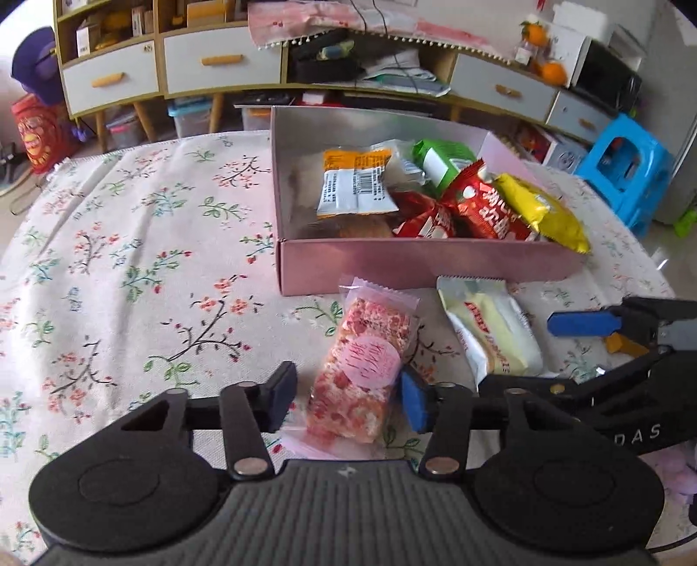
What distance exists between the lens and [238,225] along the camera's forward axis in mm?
224

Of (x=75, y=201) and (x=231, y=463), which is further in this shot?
(x=75, y=201)

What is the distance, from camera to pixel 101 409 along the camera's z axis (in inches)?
5.12

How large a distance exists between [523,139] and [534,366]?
1.496 meters

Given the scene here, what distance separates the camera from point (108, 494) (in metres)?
0.041

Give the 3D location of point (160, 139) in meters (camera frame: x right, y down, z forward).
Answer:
(-0.649, -0.550, 0.905)

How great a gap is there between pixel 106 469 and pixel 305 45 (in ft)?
3.305

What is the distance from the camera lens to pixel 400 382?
5.78 inches

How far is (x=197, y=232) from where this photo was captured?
21.5cm

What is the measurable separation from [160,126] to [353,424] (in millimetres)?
1182

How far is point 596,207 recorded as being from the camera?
14.19 inches

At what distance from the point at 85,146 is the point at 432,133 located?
129.2 cm

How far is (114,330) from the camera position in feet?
0.524

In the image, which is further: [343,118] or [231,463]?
[343,118]

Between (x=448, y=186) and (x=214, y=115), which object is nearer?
(x=448, y=186)

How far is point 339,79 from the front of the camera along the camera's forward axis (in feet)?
2.710

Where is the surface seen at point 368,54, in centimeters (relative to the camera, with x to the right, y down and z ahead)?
(7.4, -78.6, 84.1)

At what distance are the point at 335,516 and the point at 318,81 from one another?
1.036m

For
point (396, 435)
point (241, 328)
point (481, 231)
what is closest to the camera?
point (396, 435)

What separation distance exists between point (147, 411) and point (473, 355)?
0.160 meters

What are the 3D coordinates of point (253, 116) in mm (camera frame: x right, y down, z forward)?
(-297, -582, 908)

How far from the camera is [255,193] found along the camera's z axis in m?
0.248

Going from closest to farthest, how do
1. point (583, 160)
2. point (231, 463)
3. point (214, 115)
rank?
point (231, 463) < point (214, 115) < point (583, 160)
